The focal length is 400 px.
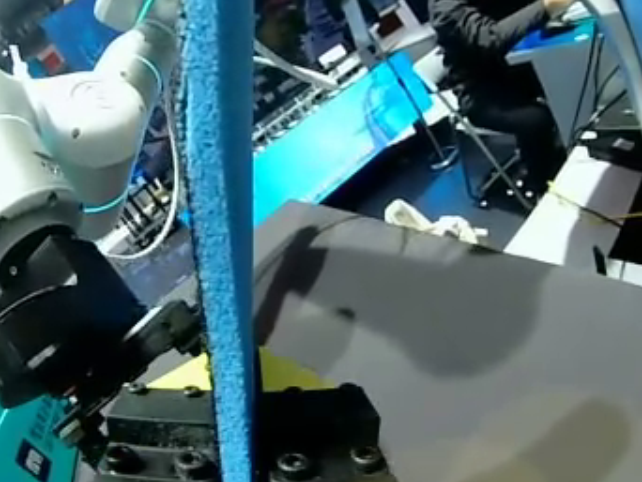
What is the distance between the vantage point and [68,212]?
0.670ft

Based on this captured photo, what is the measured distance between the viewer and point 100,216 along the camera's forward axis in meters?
0.322

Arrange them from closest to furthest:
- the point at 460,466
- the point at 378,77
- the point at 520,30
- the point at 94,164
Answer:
the point at 460,466 → the point at 94,164 → the point at 520,30 → the point at 378,77

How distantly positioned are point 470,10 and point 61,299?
1.297 meters

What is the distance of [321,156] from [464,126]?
1.062 m

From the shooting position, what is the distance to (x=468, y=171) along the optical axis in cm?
201.6

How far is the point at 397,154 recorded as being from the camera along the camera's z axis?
9.270 ft

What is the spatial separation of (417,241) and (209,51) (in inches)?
19.07

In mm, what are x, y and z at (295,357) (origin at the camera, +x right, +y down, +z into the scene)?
(-27, 137, 452)

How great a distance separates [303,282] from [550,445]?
1.421 ft

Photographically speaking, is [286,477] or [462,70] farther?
[462,70]

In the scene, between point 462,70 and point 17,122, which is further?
point 462,70

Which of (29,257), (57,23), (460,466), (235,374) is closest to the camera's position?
(235,374)

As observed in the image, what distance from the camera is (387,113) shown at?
2.460 metres

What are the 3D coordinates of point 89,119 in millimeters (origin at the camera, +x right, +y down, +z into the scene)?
(-179, -94, 261)

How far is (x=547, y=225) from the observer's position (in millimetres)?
671

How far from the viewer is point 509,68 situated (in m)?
1.058

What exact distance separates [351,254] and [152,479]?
52.4cm

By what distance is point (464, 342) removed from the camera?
330 millimetres

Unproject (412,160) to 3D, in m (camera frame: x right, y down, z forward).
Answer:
(0.646, -0.551, 2.699)

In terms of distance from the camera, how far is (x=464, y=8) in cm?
104.4

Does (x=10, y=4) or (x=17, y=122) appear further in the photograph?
(x=10, y=4)

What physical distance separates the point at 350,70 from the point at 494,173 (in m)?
1.219
